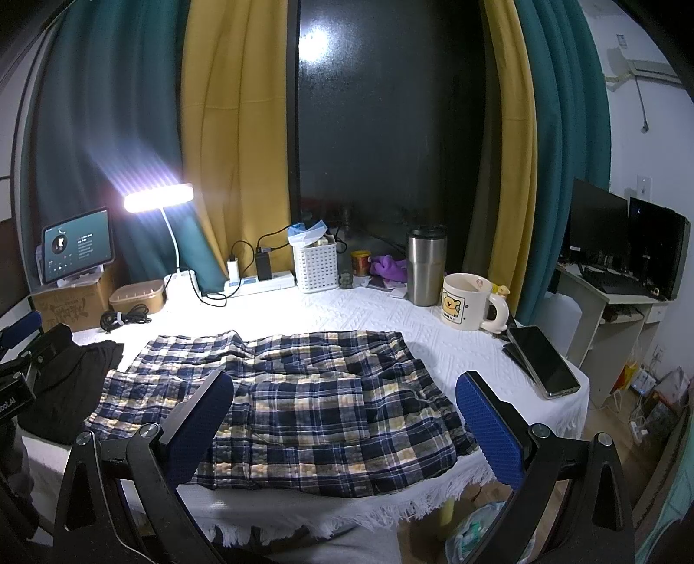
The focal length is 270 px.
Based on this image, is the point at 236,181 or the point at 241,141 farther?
the point at 236,181

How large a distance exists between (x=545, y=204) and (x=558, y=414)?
669mm

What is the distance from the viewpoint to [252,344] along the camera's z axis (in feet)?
1.45

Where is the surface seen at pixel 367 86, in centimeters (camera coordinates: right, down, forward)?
(6.4, -60.4, 59.7)

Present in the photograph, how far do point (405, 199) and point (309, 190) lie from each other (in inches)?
11.38

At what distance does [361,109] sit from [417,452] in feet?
2.58

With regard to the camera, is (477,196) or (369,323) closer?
(369,323)

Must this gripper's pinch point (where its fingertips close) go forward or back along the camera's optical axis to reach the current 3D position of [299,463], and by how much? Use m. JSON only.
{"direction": "forward", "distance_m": 0.090}

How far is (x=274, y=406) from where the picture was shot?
0.27 m

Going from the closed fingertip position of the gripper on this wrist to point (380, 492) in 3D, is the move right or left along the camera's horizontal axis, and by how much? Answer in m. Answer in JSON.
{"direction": "right", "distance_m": 0.032}

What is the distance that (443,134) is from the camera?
700 mm

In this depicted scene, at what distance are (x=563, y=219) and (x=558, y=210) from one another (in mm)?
39

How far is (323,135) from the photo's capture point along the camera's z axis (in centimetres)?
63.1

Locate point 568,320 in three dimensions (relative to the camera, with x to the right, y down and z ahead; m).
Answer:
(0.853, 0.090, 0.758)

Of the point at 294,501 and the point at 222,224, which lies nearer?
the point at 294,501

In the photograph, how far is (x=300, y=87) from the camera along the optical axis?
1.816 feet

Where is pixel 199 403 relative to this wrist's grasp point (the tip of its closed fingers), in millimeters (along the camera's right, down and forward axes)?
(-52, 1, -51)

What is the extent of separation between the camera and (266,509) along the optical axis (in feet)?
0.61

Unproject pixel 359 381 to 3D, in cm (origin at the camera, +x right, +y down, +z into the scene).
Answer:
(1.6, 9.7, 29.8)

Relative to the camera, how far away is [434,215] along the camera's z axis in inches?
31.55

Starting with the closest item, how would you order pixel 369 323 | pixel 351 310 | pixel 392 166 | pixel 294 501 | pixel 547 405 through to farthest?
pixel 294 501 < pixel 547 405 < pixel 369 323 < pixel 351 310 < pixel 392 166

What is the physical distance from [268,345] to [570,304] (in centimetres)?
101.8

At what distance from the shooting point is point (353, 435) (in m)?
0.25

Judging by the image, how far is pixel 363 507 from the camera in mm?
195

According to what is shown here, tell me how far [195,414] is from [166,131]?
0.62 metres

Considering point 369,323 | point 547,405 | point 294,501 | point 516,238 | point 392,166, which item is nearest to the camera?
point 294,501

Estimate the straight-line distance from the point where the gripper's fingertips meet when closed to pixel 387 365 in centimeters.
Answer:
24.7
